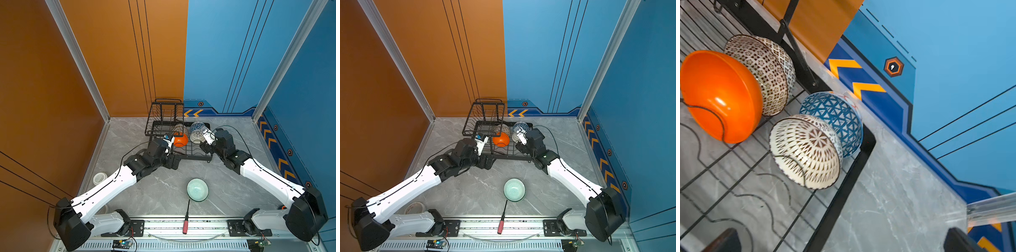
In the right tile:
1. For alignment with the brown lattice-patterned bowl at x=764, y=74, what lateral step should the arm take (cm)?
10.4 centimetres left
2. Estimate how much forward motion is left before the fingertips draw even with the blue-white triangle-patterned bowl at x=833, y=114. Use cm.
21.3 centimetres
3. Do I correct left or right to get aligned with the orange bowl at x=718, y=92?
left
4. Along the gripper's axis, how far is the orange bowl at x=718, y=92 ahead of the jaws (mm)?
204 millimetres
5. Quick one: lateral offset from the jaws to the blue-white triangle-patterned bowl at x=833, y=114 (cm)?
1.6 centimetres left
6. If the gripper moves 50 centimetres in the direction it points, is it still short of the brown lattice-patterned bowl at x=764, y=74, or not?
no
